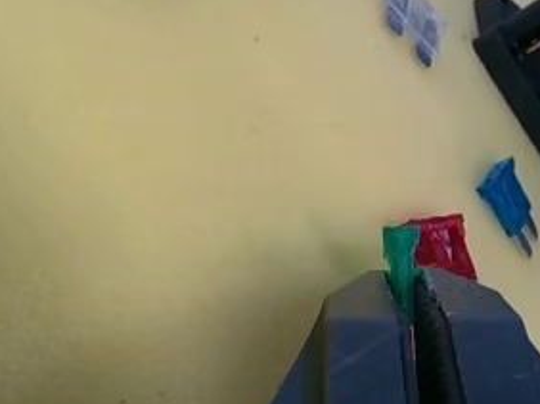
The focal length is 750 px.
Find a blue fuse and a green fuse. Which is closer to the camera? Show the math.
Blue fuse: at (504, 196), depth ≈ 17.8 cm
Green fuse: at (395, 263), depth ≈ 10.8 cm
Comparison: 10.8 < 17.8
Answer: green fuse
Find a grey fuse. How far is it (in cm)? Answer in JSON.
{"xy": [410, 8], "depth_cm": 20.0}
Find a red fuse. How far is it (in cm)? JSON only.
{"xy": [443, 242], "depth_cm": 13.6}
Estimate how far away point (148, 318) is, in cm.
8.9
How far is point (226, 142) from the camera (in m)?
0.115
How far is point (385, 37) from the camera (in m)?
0.181
